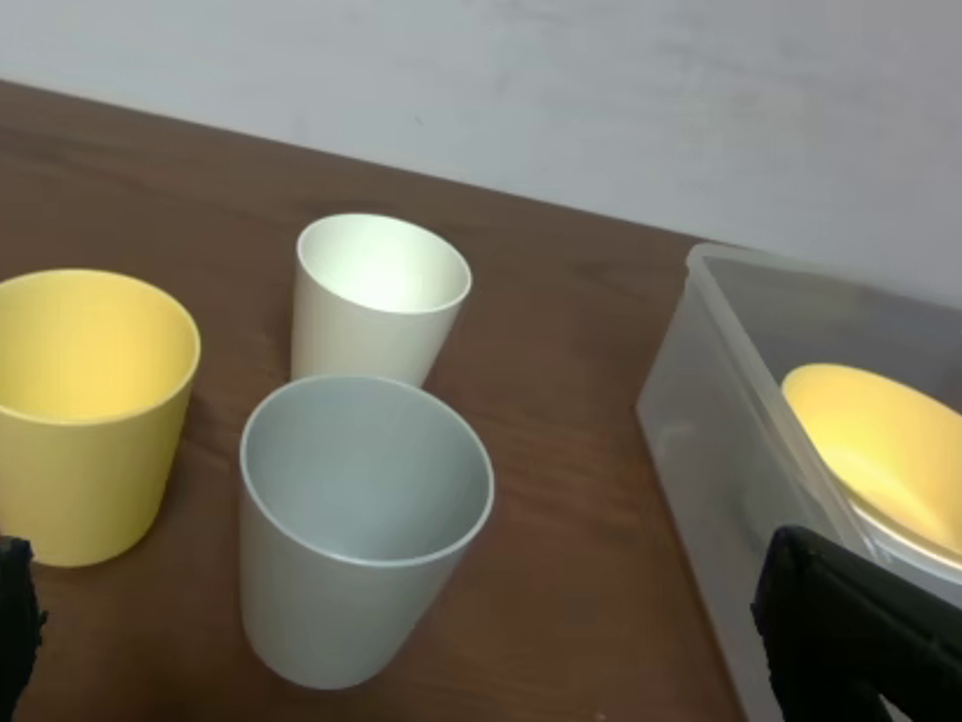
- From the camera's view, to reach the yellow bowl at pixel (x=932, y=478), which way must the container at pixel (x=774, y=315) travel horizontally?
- right
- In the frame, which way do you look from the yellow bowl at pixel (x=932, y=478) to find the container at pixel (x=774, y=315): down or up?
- up
